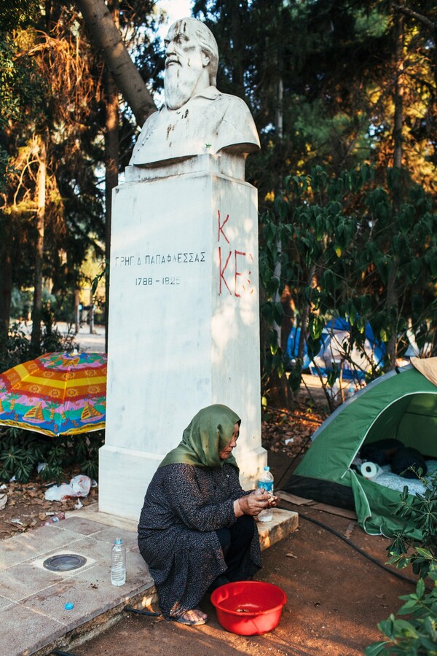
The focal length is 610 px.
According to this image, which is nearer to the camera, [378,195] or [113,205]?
[113,205]

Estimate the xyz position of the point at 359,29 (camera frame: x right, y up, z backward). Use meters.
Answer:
(2.58, 5.45, -11.18)

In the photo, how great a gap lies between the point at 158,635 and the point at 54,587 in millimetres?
636

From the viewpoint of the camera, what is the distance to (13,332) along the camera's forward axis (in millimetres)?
11500

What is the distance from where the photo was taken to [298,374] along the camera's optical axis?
666 centimetres

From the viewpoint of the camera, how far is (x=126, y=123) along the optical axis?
38.8ft

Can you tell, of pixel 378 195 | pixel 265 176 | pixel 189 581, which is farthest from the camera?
pixel 265 176

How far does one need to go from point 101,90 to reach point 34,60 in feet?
6.48

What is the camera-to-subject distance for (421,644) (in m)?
1.94

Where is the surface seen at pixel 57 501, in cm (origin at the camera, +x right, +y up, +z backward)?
(-138, -150, -527)

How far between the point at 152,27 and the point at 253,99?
2.32 meters

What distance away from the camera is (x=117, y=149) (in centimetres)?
1061

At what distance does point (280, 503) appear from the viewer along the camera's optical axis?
214 inches

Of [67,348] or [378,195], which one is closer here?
[378,195]

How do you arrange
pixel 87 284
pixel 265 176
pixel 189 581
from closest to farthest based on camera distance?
pixel 189 581, pixel 265 176, pixel 87 284

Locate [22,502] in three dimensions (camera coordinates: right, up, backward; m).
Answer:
(-1.68, -1.50, -5.27)

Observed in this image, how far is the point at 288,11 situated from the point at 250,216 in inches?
297

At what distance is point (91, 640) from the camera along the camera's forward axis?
3.10 meters

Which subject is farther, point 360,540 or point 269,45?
point 269,45

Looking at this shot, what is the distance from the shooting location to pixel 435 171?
1129 cm

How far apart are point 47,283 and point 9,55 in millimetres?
7951

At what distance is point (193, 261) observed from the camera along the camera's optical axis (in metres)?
4.25

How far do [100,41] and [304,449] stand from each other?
537 centimetres
